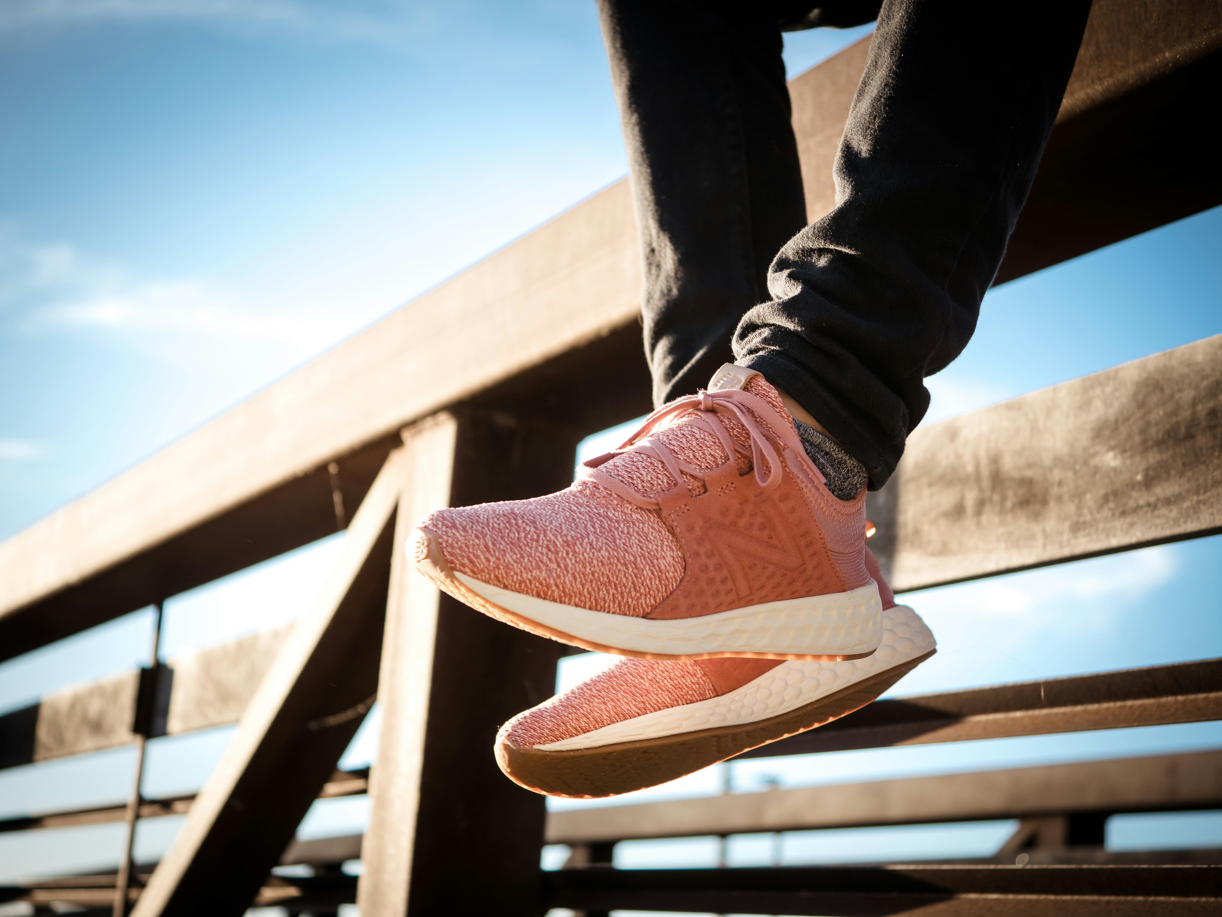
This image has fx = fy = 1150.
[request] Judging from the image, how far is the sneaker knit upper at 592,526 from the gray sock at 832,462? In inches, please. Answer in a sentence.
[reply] The distance from the sneaker knit upper at 592,526 to the gray sock at 832,462 is 6.6 inches.
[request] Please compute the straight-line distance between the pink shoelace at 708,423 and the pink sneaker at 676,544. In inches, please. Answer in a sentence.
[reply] The distance separating the pink shoelace at 708,423 and the pink sneaker at 676,544 is roughly 3.0 inches.
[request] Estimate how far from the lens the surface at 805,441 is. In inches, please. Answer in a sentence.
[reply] The estimated depth of the surface at 805,441 from the camera is 27.7 inches.
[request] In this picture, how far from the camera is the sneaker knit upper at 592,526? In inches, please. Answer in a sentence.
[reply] The sneaker knit upper at 592,526 lies at roughly 25.4 inches from the camera.
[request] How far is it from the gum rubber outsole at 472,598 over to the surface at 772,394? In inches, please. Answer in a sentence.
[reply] The estimated distance from the surface at 772,394 to the gum rubber outsole at 472,598 is 8.8 inches.
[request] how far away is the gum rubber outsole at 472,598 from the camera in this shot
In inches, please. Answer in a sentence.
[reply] Along the camera's viewing axis, the gum rubber outsole at 472,598 is 23.8 inches out.
